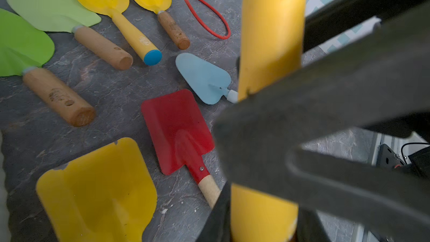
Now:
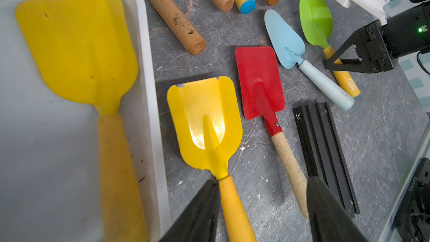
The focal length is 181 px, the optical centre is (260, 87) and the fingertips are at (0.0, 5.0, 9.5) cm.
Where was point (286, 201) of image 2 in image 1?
out of view
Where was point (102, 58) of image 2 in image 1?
out of view
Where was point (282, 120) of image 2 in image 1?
[214, 161]
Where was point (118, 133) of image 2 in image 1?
out of view
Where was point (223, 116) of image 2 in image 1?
[131, 183]
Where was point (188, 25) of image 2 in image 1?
[68, 97]
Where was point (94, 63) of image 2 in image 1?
out of view
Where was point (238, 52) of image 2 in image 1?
[144, 106]
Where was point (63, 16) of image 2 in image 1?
out of view
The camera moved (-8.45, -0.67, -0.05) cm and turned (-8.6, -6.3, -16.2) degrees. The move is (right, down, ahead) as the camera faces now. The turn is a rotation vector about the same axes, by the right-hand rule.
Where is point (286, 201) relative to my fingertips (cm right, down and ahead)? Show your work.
Same point in image 1: out of view, so can't triangulate
Depth ≈ 22.3 cm
Right of the camera ≈ 3.2 cm
Down from the camera ≈ 13.2 cm
From the fingertips = (right, down, depth) - fingertips = (3.2, 13.2, 22.3) - (0.0, 5.0, 9.5) = (3.2, 8.2, 12.8) cm
Between the fingers? no
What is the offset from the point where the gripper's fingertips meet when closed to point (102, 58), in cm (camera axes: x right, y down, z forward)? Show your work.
Same point in image 1: out of view, so can't triangulate
Depth ≈ 16.6 cm
Right of the camera ≈ -14.6 cm
Down from the camera ≈ -2.5 cm
From the fingertips = (right, down, depth) - fingertips = (-14.6, -2.5, 16.6) - (0.0, 5.0, 9.5) = (-14.6, -7.5, 7.1) cm
Between the fingers? no
